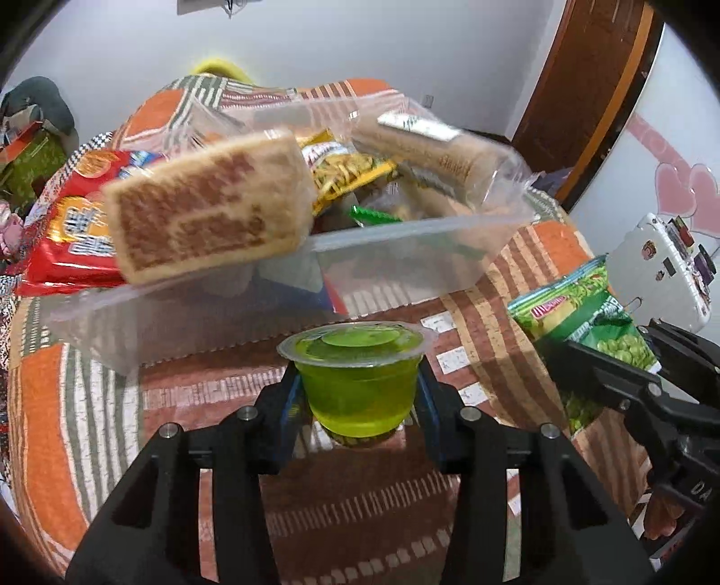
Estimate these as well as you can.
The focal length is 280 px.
farther one between the surface at column 175, row 116 and the surface at column 227, row 258:
The surface at column 175, row 116.
distant one of the surface at column 560, row 103, the surface at column 264, row 324:
The surface at column 560, row 103.
the surface at column 396, row 155 observed depth:
5.6 in.
measured depth of the surface at column 550, row 222:
8.6 in.
lens-to-surface at column 269, row 480 distance:
4.0 in.
3D distance between the surface at column 550, row 222 and the surface at column 264, row 324:
10.3 in.
